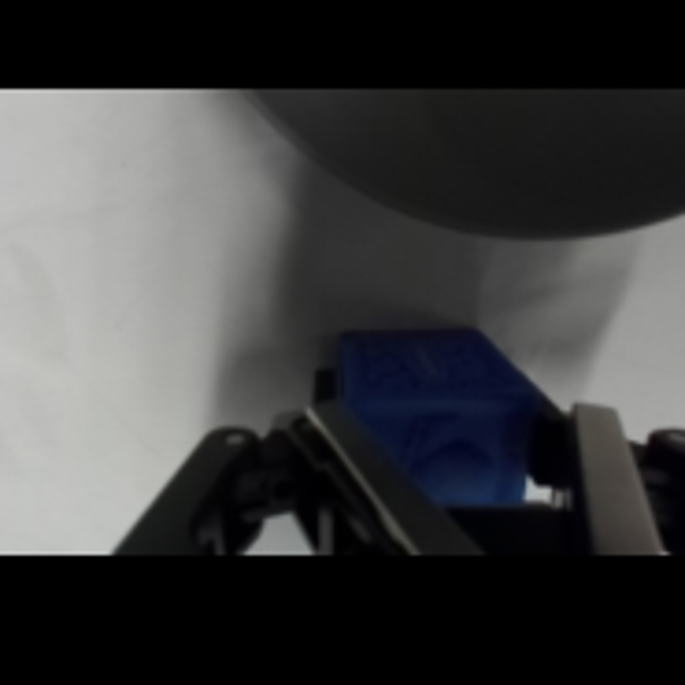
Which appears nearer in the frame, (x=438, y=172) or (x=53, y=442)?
(x=438, y=172)

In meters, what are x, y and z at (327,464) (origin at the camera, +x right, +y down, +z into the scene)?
(-0.003, 0.026, 0.097)

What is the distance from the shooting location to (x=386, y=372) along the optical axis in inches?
5.43

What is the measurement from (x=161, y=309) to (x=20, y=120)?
0.076 meters

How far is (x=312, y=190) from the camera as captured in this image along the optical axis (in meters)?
0.155

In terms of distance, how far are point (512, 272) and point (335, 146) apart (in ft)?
0.323

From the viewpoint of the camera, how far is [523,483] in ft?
0.439

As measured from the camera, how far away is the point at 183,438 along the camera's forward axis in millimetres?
189

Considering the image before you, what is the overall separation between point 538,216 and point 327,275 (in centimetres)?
8.0

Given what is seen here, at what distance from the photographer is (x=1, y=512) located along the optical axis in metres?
0.198

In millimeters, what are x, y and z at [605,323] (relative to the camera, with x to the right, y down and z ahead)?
(103, -7, 179)

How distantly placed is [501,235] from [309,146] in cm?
4.7

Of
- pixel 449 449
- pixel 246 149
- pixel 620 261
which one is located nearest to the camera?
pixel 449 449

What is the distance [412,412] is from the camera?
12.6cm

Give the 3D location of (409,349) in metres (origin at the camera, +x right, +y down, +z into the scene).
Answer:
(0.022, 0.002, 0.153)

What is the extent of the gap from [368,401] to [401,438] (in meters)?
0.015

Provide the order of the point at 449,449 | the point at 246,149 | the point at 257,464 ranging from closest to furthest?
the point at 257,464
the point at 449,449
the point at 246,149

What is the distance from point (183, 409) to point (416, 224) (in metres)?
0.118

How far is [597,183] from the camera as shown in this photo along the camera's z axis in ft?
0.378

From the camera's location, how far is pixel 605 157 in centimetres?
12.3

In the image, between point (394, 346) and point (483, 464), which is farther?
point (394, 346)

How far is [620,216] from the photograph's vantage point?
104mm
